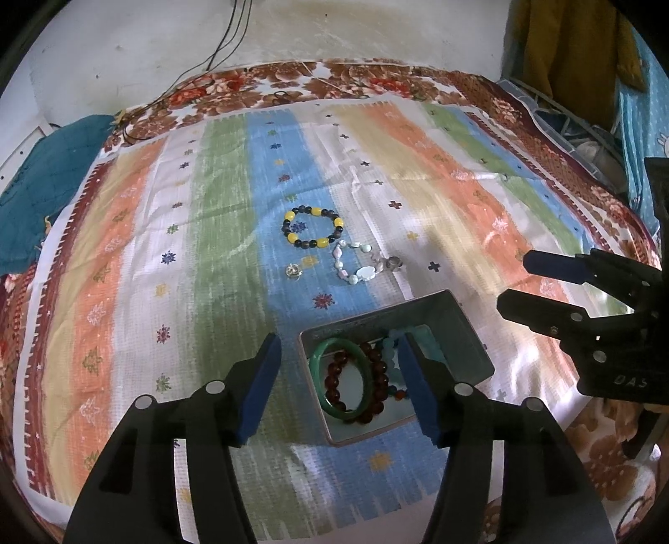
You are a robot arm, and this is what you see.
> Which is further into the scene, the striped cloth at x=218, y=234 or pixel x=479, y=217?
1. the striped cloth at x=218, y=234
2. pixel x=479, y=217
2
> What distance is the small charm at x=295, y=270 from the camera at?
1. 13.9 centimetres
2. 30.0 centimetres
2
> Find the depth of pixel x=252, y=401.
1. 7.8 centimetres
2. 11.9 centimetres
1
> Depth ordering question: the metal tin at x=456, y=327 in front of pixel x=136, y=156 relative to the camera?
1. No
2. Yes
2
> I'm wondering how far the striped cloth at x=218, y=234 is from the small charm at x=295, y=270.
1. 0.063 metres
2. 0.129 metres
2
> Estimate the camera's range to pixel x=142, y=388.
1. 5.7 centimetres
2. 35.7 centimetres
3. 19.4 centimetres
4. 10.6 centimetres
3
